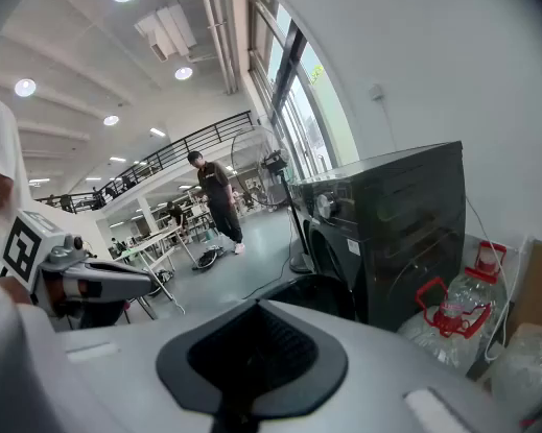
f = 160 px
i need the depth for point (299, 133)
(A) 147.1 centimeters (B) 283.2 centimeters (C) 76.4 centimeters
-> (B) 283.2 centimeters
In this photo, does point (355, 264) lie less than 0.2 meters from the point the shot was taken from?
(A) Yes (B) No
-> (B) No
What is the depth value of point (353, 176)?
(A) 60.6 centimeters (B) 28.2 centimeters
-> (B) 28.2 centimeters
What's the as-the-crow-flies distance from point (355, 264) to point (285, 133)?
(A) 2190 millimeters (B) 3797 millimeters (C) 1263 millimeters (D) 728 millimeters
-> (B) 3797 millimeters
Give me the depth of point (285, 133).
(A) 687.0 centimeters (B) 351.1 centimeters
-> (B) 351.1 centimeters
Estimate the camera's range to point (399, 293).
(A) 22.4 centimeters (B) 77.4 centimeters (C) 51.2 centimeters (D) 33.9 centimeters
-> (D) 33.9 centimeters
